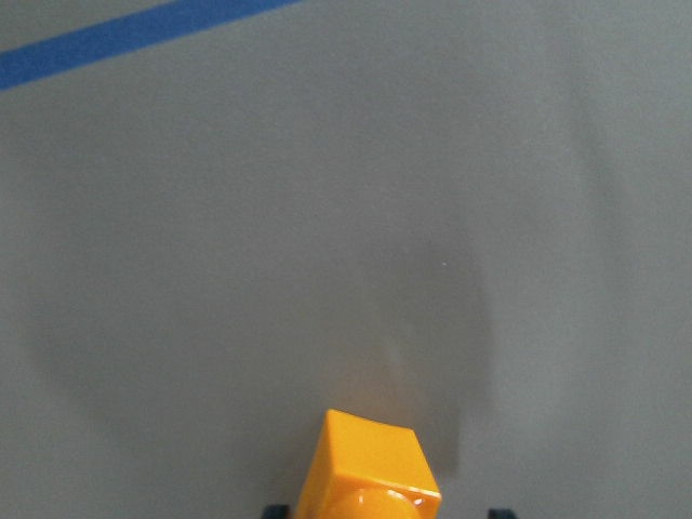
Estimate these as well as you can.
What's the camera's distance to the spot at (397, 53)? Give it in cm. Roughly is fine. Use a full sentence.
Measured from the camera, the spot at (397, 53) is 16 centimetres away.

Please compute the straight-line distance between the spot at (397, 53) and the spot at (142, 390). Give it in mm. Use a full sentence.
A straight line from the spot at (397, 53) to the spot at (142, 390) would be 135 millimetres long.

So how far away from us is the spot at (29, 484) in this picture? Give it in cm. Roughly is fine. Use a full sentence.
The spot at (29, 484) lies at roughly 16 centimetres from the camera.

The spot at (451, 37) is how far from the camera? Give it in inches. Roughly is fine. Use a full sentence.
The spot at (451, 37) lies at roughly 6 inches from the camera.

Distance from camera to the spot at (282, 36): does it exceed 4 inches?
yes

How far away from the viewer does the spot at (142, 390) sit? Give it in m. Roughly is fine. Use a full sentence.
The spot at (142, 390) is at a depth of 0.16 metres.

